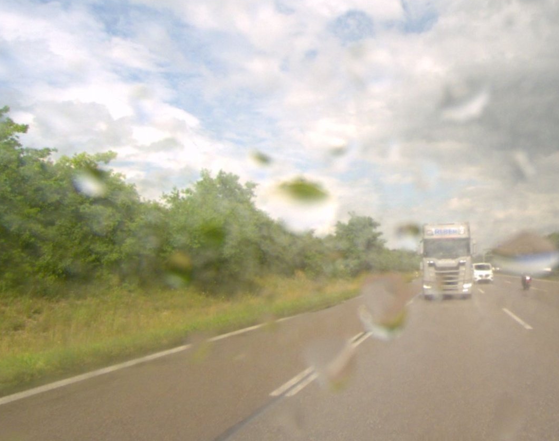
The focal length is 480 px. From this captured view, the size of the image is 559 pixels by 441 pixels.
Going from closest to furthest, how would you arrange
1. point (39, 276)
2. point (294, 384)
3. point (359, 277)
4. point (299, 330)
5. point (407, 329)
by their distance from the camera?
1. point (294, 384)
2. point (407, 329)
3. point (299, 330)
4. point (39, 276)
5. point (359, 277)

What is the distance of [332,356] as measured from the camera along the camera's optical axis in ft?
30.6

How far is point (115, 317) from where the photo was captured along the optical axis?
1898cm

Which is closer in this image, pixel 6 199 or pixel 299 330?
pixel 299 330

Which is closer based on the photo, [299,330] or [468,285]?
[299,330]

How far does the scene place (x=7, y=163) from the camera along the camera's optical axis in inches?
775

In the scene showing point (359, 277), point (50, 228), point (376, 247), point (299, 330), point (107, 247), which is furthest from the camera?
point (376, 247)

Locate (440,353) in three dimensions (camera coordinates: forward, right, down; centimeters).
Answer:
(863, 305, 253)

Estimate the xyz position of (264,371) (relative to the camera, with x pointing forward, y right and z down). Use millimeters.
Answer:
(8261, -174, 2523)

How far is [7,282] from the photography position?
1742cm

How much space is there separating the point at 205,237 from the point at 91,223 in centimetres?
433

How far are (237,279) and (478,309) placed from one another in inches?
635

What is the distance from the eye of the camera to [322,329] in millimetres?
13726

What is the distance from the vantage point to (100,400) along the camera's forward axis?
728 cm

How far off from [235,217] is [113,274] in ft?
32.1

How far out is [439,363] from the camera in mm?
7797

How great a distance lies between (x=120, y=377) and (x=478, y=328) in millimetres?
8476

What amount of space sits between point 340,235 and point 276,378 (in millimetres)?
56085

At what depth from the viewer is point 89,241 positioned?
72.2 ft

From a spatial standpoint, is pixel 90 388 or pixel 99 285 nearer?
pixel 90 388

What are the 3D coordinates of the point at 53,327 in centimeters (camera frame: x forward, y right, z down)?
(1673, -625, 328)

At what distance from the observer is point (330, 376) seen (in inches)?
292

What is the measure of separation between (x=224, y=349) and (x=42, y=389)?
3437 mm
